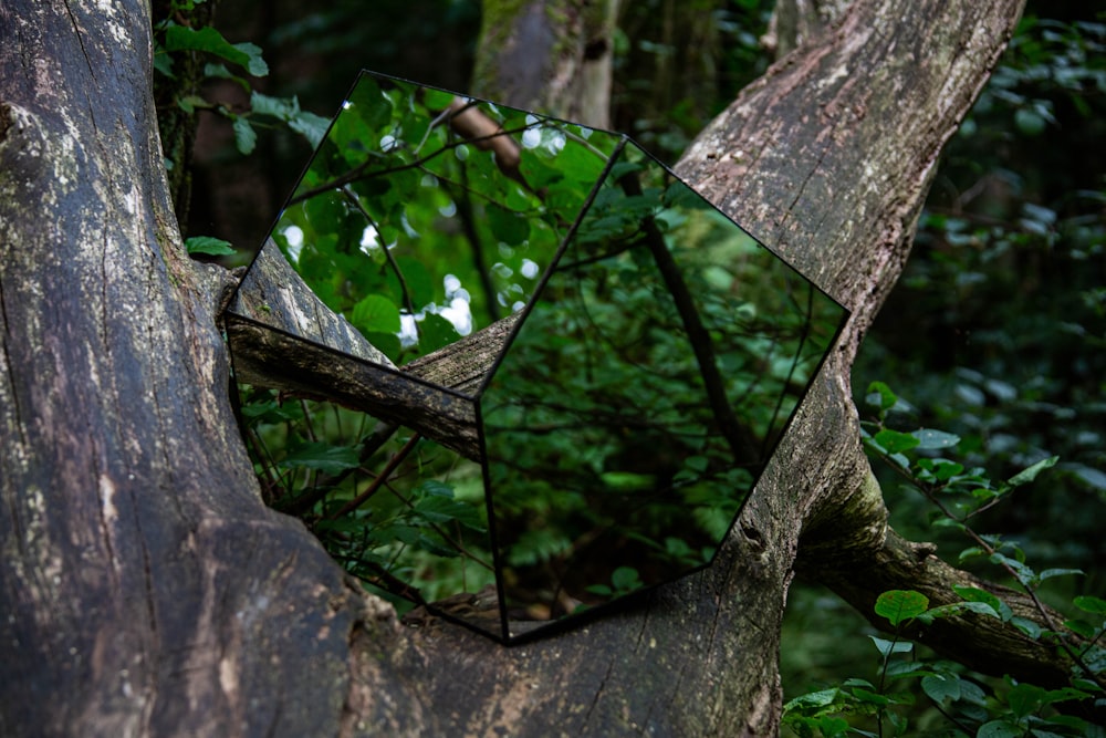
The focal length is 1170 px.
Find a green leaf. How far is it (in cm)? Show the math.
Location: (216, 47)
Endpoints: (165, 30), (268, 65)
Apparent size = √((268 - 165)² + (65 - 30)²) = 109 px
Actual size ≈ 8.9 cm
Depth = focal length · actual size / apparent size = 1170 · 8.9 / 109 = 95.5 cm
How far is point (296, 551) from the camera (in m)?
0.688
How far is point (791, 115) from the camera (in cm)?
113.6
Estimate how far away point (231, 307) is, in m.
0.803
